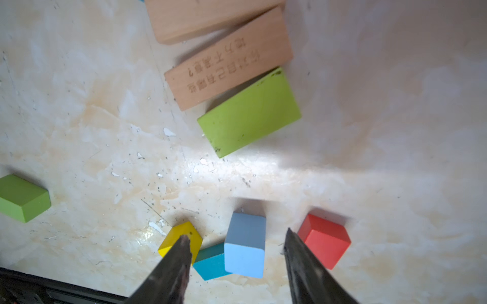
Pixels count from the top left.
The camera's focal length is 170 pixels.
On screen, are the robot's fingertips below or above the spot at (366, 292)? above
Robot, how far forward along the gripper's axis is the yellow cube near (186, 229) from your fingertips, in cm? 4.8 cm
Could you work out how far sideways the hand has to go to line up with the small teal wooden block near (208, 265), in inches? 1.2 in to the left
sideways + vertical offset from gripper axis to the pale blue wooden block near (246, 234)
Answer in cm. 0.5 cm to the right, 2.6 cm down
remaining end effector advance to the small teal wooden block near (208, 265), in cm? 3.7 cm
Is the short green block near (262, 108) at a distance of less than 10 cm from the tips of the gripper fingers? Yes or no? yes
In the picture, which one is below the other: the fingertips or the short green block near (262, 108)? the fingertips
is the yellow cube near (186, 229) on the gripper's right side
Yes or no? no
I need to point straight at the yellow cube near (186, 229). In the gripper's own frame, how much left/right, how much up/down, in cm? 4.9 cm to the left, 4.7 cm down
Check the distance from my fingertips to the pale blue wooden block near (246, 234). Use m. 0.037 m
